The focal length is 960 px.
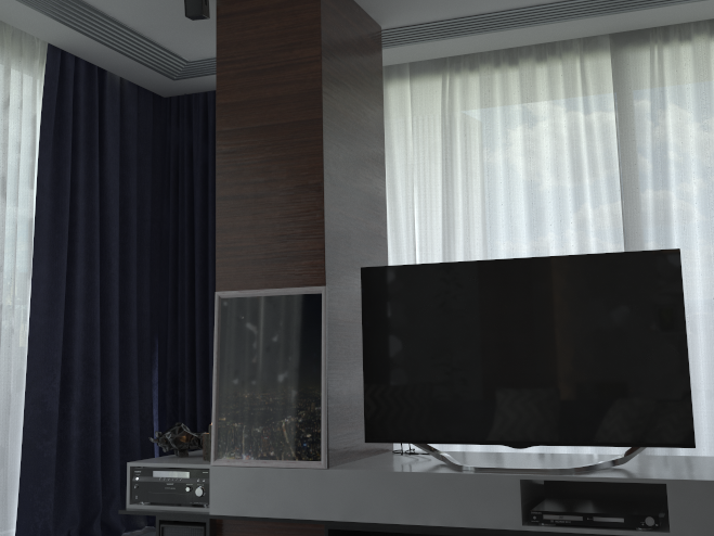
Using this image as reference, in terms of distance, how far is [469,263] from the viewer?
378cm

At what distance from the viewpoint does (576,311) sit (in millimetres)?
3624

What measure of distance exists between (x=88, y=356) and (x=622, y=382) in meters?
2.81

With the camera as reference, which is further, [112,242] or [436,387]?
[112,242]

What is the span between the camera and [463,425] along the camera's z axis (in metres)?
3.74

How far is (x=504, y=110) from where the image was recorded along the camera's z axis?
5171mm

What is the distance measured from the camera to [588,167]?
16.4 ft

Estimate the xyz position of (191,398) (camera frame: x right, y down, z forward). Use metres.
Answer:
(-0.96, 0.76, 5.57)

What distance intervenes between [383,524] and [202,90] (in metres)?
3.09

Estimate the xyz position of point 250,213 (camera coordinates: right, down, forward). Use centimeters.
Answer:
(-44, -23, 397)

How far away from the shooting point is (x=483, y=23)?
4694 mm

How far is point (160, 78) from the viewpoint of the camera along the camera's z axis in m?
5.44

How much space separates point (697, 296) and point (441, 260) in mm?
1308

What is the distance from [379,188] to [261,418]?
4.23 feet

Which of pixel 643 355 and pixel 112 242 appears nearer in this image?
pixel 643 355

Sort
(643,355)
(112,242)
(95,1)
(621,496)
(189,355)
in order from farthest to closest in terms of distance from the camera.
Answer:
(189,355)
(112,242)
(95,1)
(621,496)
(643,355)

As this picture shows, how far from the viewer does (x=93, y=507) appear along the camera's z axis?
5.01m

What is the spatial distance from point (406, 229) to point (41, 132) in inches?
79.2

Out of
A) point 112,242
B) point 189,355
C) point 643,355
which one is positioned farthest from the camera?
point 189,355

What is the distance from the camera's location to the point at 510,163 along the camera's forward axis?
16.9 feet

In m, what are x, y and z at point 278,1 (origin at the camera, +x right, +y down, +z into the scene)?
(-0.33, -1.14, 4.02)

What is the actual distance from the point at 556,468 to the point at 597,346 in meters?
0.47

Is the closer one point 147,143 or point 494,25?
point 494,25
